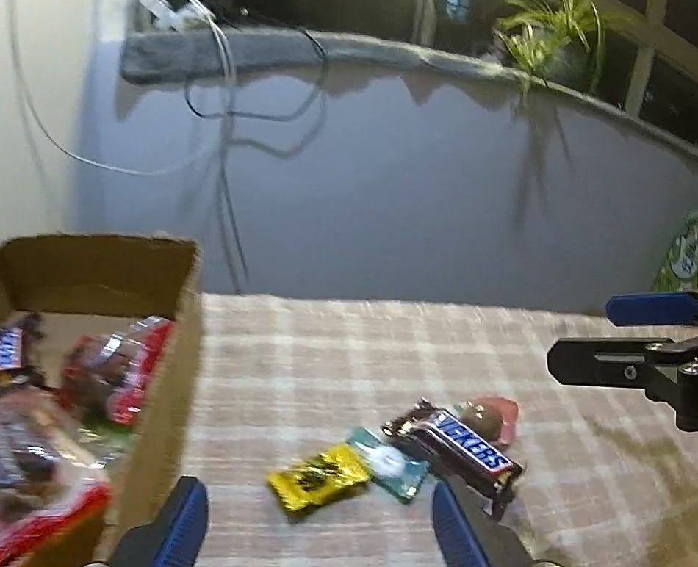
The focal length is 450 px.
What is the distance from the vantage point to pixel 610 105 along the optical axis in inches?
27.23

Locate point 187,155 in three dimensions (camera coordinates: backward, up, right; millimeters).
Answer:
(-645, 204, -240)

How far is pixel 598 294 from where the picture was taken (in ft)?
2.95

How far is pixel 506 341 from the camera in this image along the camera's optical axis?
13.16 inches

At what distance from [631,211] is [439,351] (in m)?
0.74

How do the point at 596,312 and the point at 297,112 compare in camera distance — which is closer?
the point at 297,112

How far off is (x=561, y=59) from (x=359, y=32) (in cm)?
34.5

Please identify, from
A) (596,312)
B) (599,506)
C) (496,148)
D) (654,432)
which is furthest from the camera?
(596,312)

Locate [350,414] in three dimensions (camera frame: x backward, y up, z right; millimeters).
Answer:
(-248, -74, 1)

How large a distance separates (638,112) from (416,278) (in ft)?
1.93

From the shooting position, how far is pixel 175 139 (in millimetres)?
627

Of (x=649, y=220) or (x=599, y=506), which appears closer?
(x=599, y=506)

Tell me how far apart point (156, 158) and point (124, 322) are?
44.1 cm

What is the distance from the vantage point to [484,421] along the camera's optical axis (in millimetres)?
241

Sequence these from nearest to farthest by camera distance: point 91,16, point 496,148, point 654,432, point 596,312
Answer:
point 654,432
point 91,16
point 496,148
point 596,312

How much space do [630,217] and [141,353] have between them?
0.94 m

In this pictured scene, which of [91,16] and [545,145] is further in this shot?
[545,145]

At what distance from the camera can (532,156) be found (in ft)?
2.37

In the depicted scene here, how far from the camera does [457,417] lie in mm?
254

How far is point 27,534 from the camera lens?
102 millimetres

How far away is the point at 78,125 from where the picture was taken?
519mm

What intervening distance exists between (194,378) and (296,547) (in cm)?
12.1

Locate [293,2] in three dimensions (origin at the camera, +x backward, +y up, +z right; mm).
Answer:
(-679, 499, -85)
